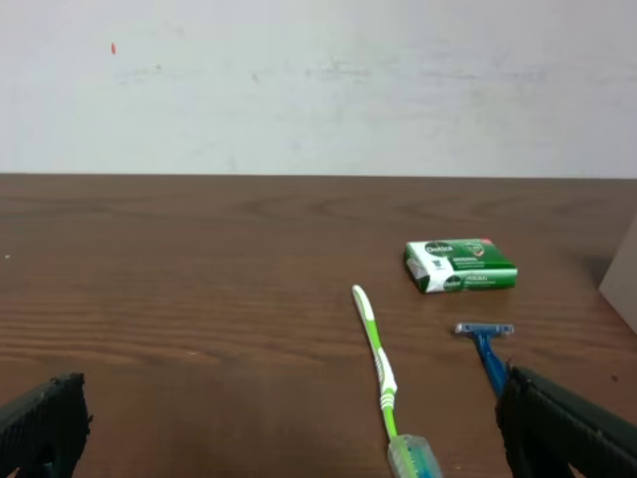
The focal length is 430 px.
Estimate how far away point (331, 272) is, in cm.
41.8
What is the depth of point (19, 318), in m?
0.354
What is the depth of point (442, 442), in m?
0.266
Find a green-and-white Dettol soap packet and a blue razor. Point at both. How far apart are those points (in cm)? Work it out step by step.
Green-and-white Dettol soap packet: pixel (454, 264), depth ≈ 38.4 cm
Blue razor: pixel (481, 332), depth ≈ 33.8 cm
Offset in the image plane ≈ 5.1 cm
Depth offset = 38.4 − 33.8 = 4.6 cm
Straight-line distance = √(offset in the image plane² + depth offset²) = √(5.1² + 4.6²) = 6.9 cm
